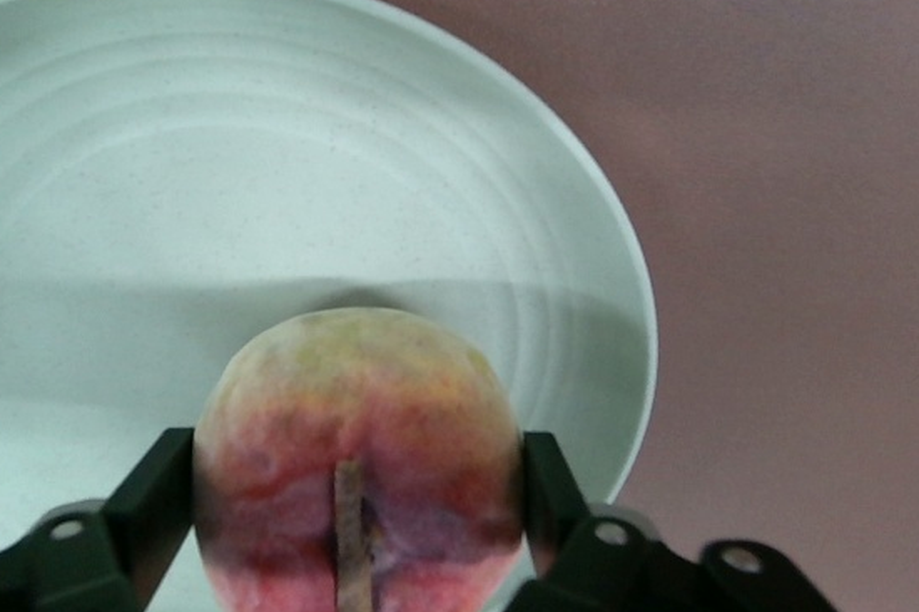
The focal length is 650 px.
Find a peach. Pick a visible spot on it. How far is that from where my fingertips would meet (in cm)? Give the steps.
Where the fingertips would meet: at (364, 454), depth ≈ 16.4 cm
Peach: at (360, 437), depth ≈ 12.5 cm
Ahead = object depth - fingertip depth = 12.5 - 16.4 = -3.9 cm
Right of the fingertips ≈ 0.2 cm
Down from the fingertips ≈ -1.7 cm
Distance = √(ahead² + right² + down²) = √((-3.9)² + 0.2² + (-1.7)²) = 4.3 cm
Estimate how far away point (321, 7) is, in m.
0.13
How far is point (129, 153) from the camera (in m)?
0.16
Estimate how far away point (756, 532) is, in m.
0.23
